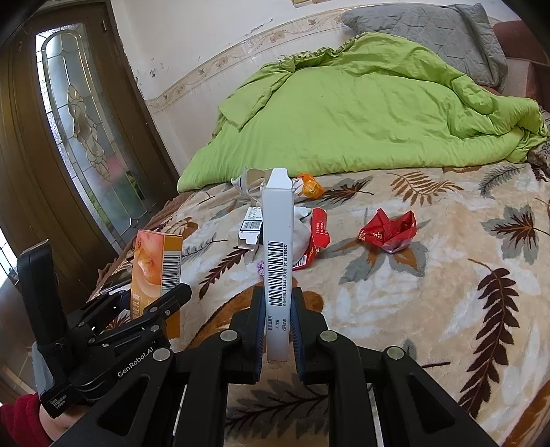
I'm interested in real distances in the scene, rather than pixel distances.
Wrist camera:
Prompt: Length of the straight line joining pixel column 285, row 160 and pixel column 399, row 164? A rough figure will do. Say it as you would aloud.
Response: twelve inches

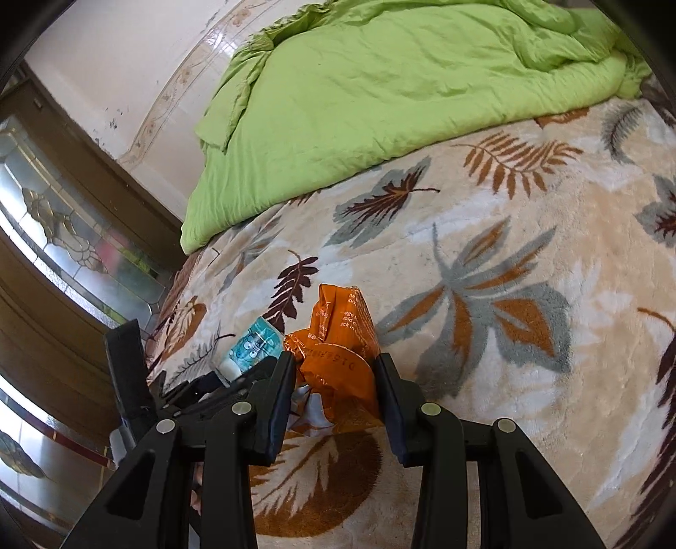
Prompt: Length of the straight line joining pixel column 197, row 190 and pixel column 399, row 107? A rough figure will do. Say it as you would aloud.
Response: twenty-one inches

